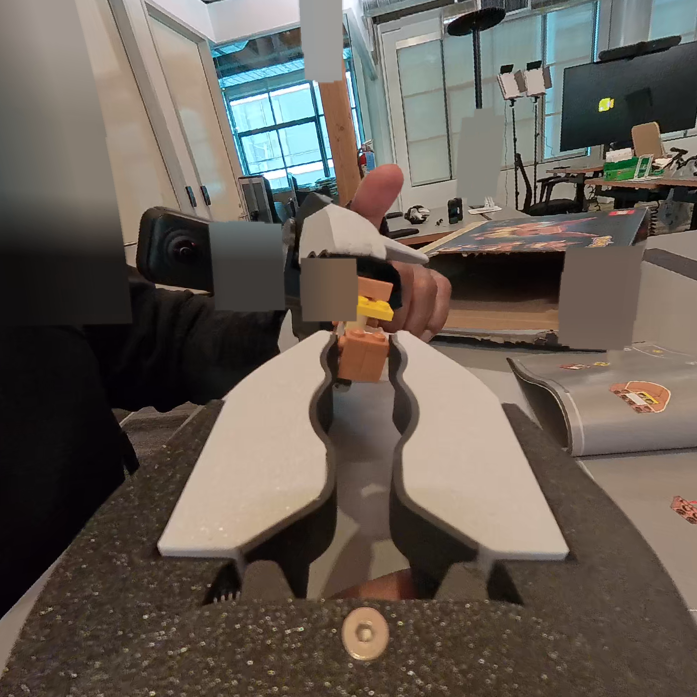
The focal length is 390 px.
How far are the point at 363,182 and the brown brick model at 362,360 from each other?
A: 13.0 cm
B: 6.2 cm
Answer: A: 13.0 cm
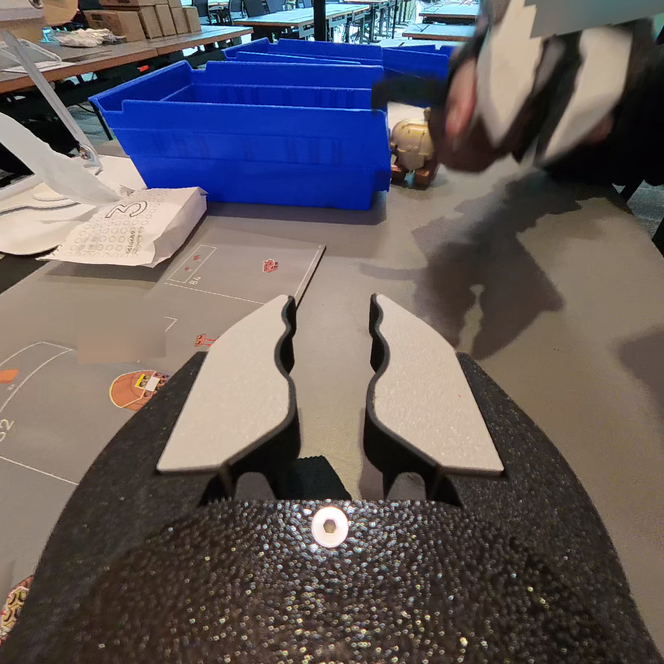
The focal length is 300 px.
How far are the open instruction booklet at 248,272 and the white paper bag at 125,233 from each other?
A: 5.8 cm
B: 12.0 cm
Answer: B: 12.0 cm
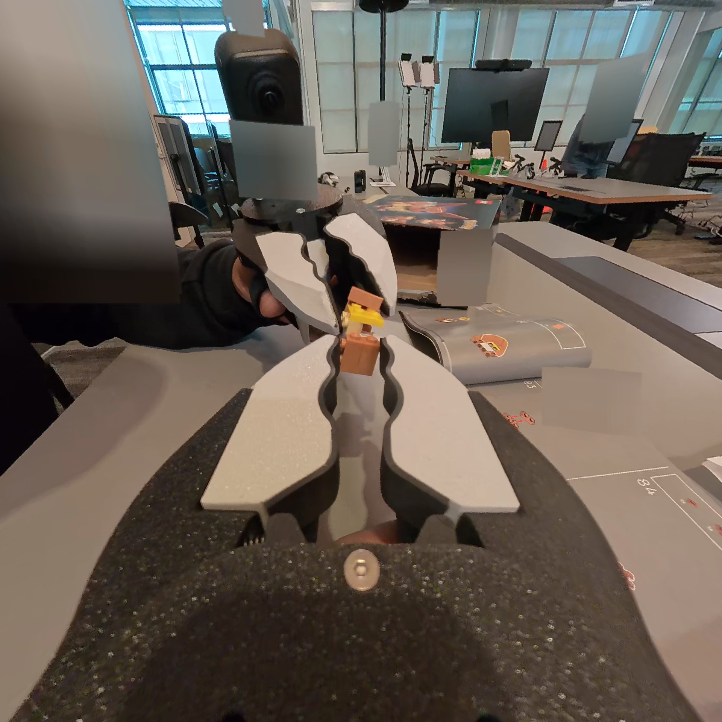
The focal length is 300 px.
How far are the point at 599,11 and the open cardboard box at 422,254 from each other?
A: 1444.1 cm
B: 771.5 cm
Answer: B: 771.5 cm
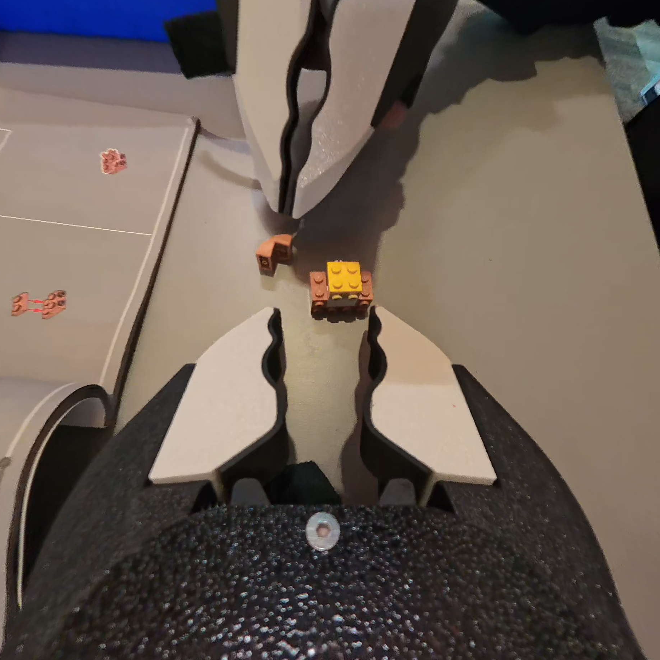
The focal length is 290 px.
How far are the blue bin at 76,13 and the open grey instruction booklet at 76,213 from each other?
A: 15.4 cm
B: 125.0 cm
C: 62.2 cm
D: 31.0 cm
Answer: A: 15.4 cm
